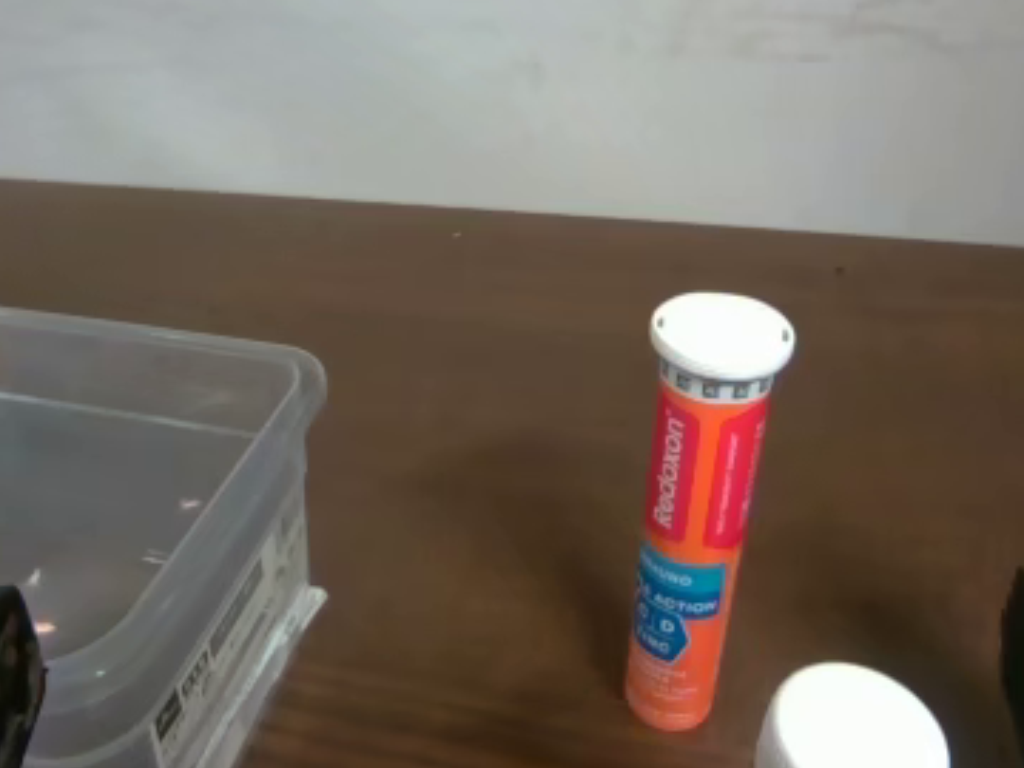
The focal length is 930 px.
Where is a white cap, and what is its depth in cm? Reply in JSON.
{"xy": [849, 743], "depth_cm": 15.1}
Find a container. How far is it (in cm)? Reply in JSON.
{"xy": [723, 339], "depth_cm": 22.0}
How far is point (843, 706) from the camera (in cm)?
15.7
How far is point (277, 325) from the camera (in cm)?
49.1
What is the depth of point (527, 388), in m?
0.441
